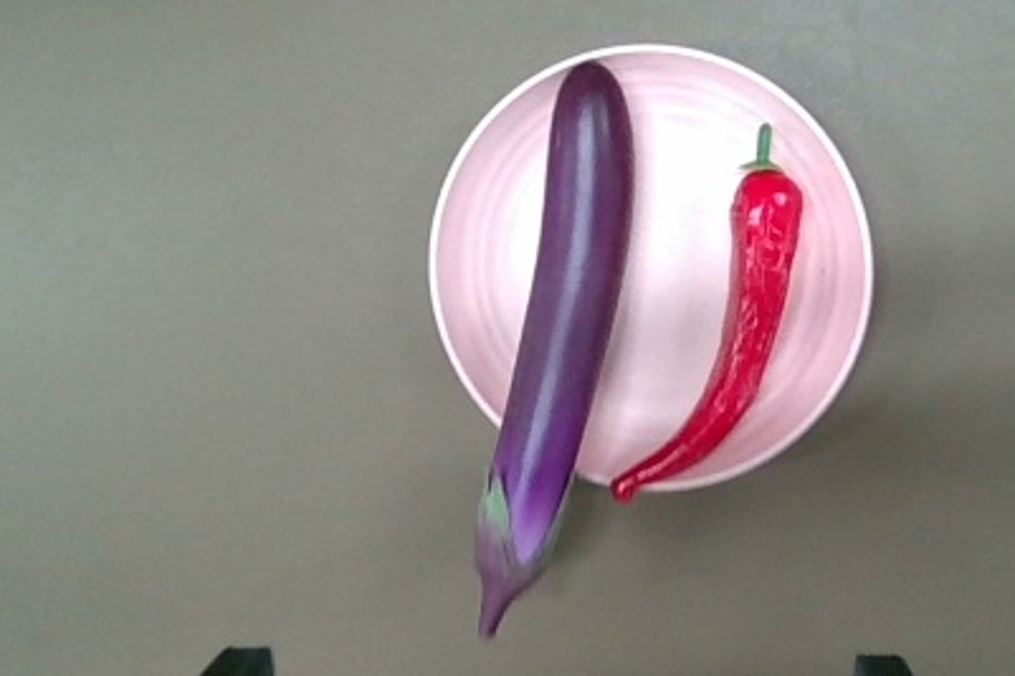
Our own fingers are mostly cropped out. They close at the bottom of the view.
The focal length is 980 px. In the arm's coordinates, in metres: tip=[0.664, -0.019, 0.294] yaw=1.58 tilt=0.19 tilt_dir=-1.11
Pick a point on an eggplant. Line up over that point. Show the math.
Eggplant: pixel (565, 332)
Going straight down, the gripper lands at: (719, 326)
Error right in the picture ≈ -0.062 m
Error up in the picture ≈ 0.005 m
Picture right, in the arm's axes = (cos(yaw), sin(yaw)) = (cos(1.58), sin(1.58)) = (-0.009, 1.000)
Picture up, in the arm's axes = (-sin(yaw), cos(yaw)) = (-1.000, -0.009)
Move = error right × picture right + error up × picture up = -0.062 × (-0.009, 1.000) + 0.005 × (-1.000, -0.009) = (-0.004, -0.062) m
Goal = tip + move = (0.664, -0.019) + (-0.004, -0.062) = (0.660, -0.081) m
Length of the move = √((-0.004)² + (-0.062)²) = 0.062 m
Already lined up (within 0.02 m)? 0.062 ≥ 0.02, so no
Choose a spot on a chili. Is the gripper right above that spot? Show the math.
Chili: pixel (745, 332)
Going straight down, the gripper lands at: (719, 326)
Error right in the picture ≈ 0.013 m
Error up in the picture ≈ 0.002 m
Picture right, in the arm's axes = (cos(yaw), sin(yaw)) = (cos(1.58), sin(1.58)) = (-0.009, 1.000)
Picture up, in the arm's axes = (-sin(yaw), cos(yaw)) = (-1.000, -0.009)
Move = error right × picture right + error up × picture up = 0.013 × (-0.009, 1.000) + 0.002 × (-1.000, -0.009) = (-0.002, 0.013) m
Goal = tip + move = (0.664, -0.019) + (-0.002, 0.013) = (0.662, -0.006) m
Length of the move = √((-0.002)² + 0.013²) = 0.013 m
Lined up (within 0.02 m)? 0.013 < 0.02, so yes
